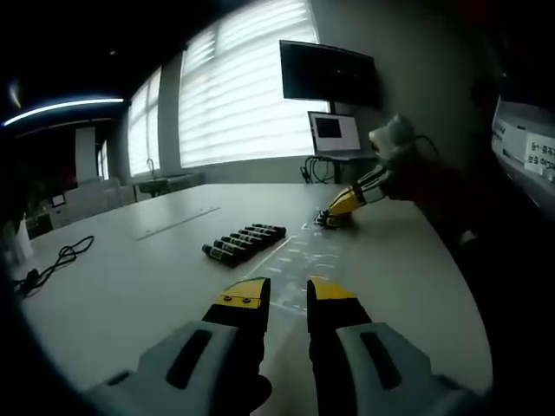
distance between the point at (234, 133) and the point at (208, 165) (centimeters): 49
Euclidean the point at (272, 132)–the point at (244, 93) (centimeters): 50
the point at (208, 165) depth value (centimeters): 183
